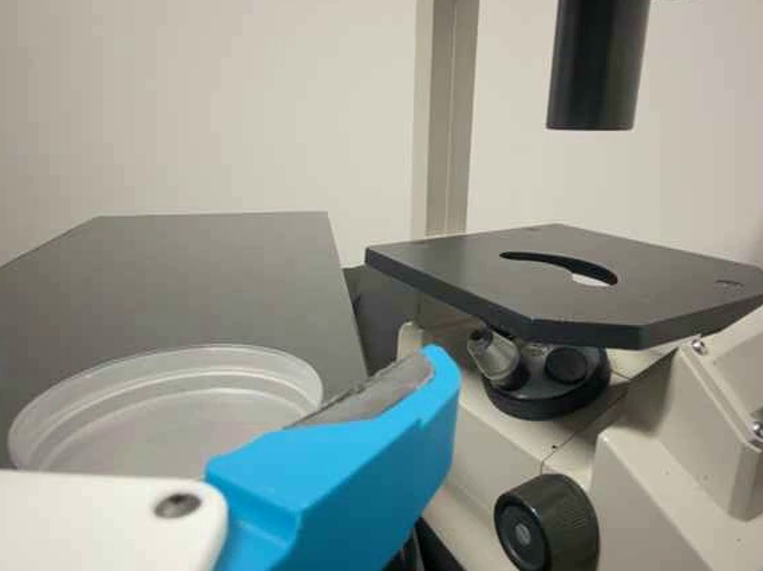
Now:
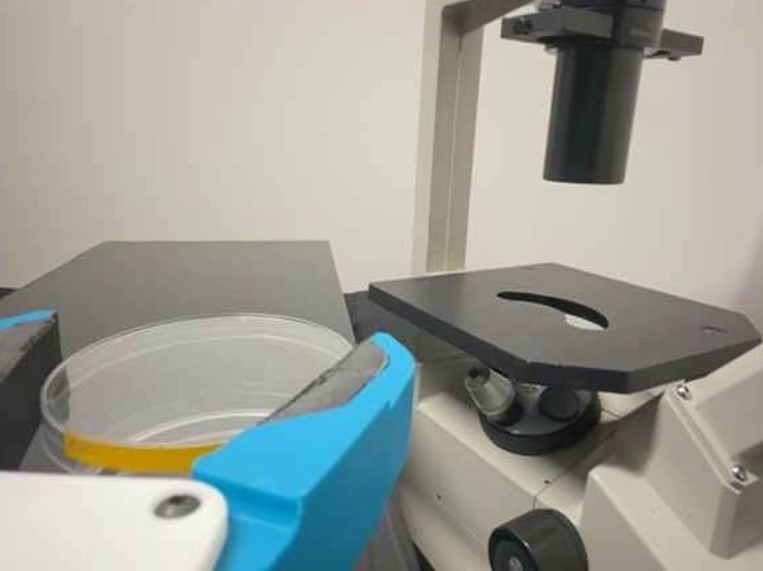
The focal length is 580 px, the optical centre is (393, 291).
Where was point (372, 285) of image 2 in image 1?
[369, 249]
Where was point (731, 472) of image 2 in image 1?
[751, 430]
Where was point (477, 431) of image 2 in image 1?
[480, 396]
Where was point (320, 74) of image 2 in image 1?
[313, 38]
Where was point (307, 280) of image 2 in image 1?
[303, 248]
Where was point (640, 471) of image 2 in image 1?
[653, 431]
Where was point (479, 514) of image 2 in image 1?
[484, 481]
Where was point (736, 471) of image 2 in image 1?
[757, 428]
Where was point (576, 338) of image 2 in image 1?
[584, 296]
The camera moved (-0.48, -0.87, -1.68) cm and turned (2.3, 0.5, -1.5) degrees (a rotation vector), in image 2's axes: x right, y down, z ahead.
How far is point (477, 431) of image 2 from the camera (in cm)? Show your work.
Match in image 1: (480, 396)
Lens distortion: small
Without the rotation = (480, 396) rotated by (-2.3, -0.5, 1.5) degrees = (472, 422)
Parallax in y = 422 − 431 = -9 px, too small to triangulate
Depth ≈ 38.2 cm
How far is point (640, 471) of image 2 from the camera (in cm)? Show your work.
Match in image 1: (653, 431)
Lens distortion: small
Without the rotation = (653, 431) rotated by (-2.3, -0.5, 1.5) degrees = (646, 462)
Parallax in y = 462 − 471 = -9 px, too small to triangulate
Depth ≈ 29.3 cm
